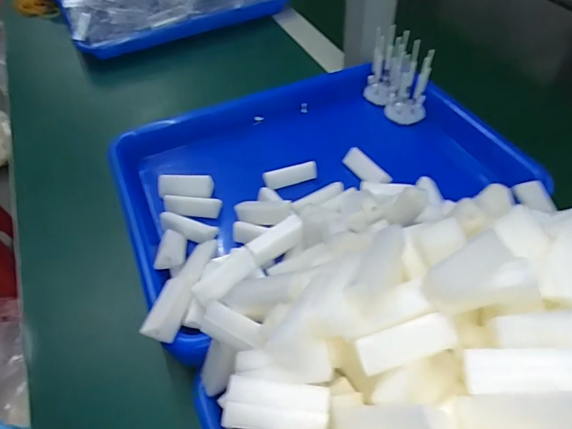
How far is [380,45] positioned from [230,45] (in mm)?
303

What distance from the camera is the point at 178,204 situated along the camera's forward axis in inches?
14.48

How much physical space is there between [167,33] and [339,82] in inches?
12.54

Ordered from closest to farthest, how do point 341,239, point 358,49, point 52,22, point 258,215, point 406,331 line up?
point 406,331 → point 341,239 → point 258,215 → point 358,49 → point 52,22

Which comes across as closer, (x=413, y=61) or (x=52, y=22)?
(x=413, y=61)

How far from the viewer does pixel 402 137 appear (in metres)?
0.465

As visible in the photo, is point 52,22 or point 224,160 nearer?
point 224,160

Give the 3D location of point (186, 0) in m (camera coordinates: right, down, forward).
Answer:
(-0.151, -0.326, 0.666)

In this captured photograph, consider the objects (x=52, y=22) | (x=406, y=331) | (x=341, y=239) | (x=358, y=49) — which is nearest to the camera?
(x=406, y=331)

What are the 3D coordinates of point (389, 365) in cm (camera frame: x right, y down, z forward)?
(4.7, 7.0, 19.5)

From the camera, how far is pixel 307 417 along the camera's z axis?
0.186m

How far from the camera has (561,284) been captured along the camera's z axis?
8.36 inches

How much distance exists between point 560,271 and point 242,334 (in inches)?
6.62

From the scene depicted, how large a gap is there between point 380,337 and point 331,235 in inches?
4.11

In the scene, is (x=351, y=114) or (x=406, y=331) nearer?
(x=406, y=331)

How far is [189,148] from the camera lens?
447 millimetres

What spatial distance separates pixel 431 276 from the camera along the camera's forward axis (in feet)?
0.615

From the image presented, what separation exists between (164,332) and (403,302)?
15.2 centimetres

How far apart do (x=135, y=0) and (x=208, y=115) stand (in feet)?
1.173

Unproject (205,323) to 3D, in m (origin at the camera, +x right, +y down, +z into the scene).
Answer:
(-0.047, 0.065, 0.254)

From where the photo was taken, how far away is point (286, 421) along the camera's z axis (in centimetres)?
18.6

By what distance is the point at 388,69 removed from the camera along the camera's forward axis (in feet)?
1.593

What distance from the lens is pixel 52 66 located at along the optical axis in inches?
32.81
